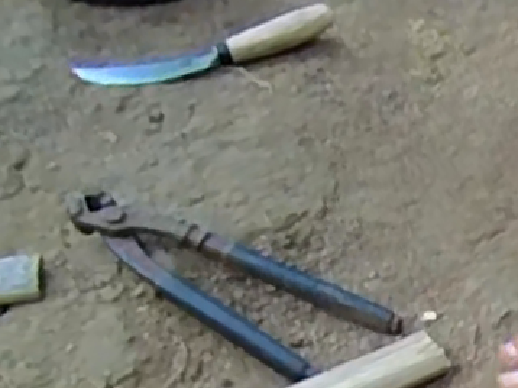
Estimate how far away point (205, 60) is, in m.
0.761
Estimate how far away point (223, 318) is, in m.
0.577
